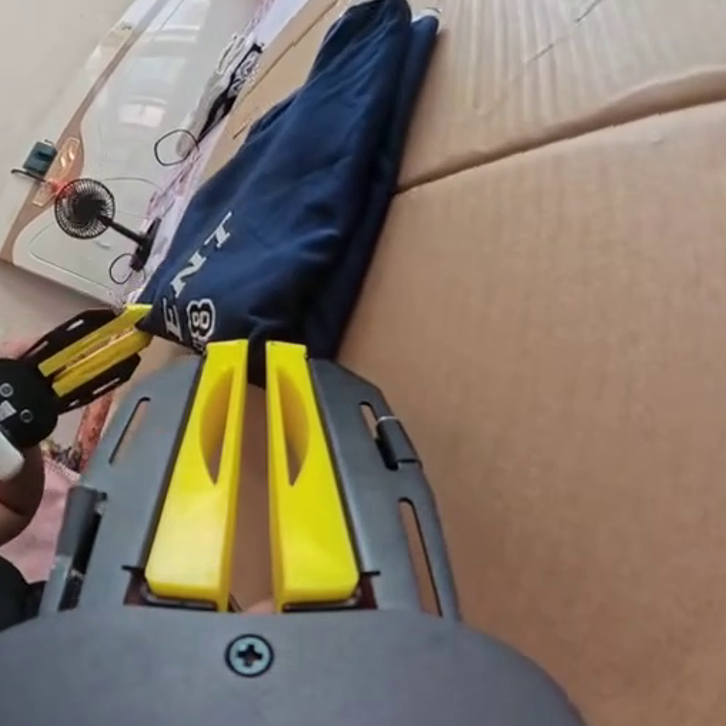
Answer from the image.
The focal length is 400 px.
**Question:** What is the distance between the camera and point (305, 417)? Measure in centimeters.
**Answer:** I'd estimate 9.1 centimeters.

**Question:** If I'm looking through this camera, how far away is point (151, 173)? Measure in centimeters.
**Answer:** 113.5 centimeters, roughly.

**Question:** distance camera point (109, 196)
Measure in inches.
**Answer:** About 34.0 inches from the camera.

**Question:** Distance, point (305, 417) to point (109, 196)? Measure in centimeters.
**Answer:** I get 111.6 centimeters.

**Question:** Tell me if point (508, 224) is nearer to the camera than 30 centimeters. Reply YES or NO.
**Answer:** YES

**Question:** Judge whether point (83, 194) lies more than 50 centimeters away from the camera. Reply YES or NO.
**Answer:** YES

